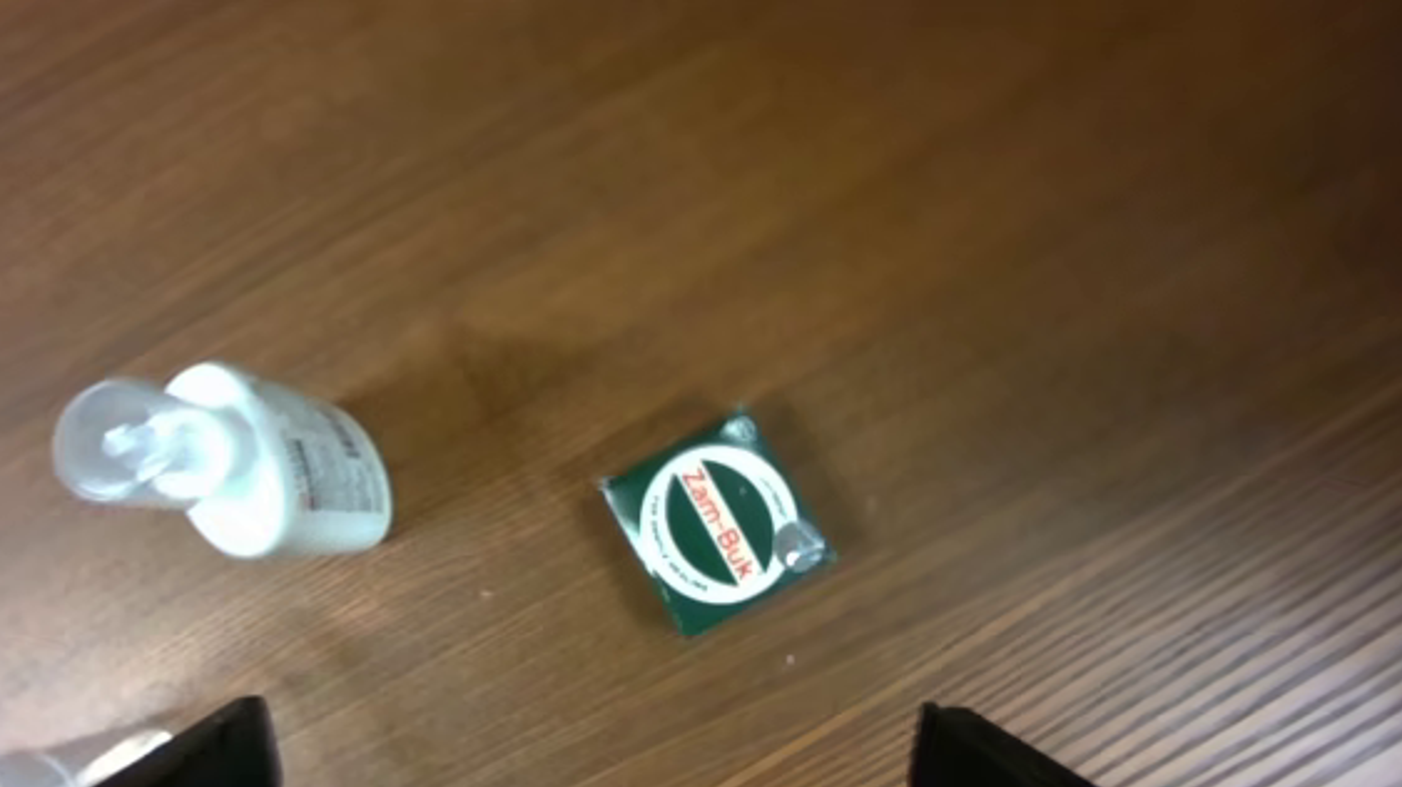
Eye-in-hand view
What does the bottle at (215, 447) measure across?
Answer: 4.9cm.
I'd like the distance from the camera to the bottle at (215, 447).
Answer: 21.7cm.
